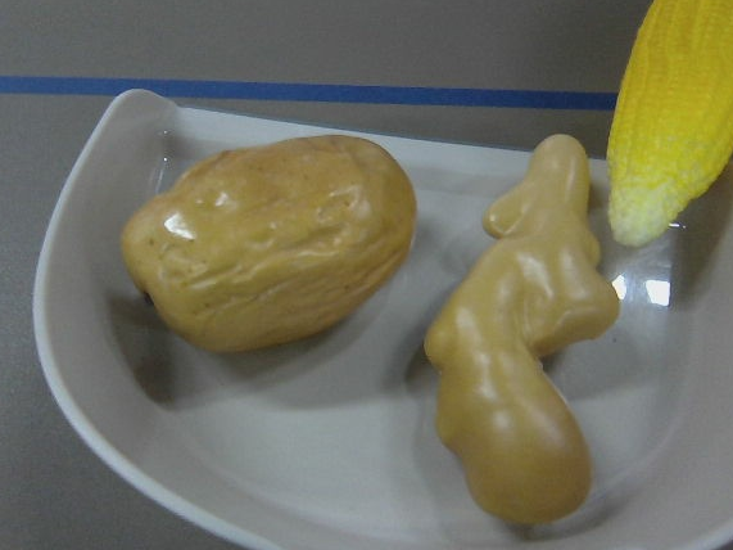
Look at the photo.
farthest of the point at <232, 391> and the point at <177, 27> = The point at <177, 27>.
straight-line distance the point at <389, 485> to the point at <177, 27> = 223 millimeters.
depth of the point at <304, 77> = 265 millimeters.
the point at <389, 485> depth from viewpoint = 189 millimeters.
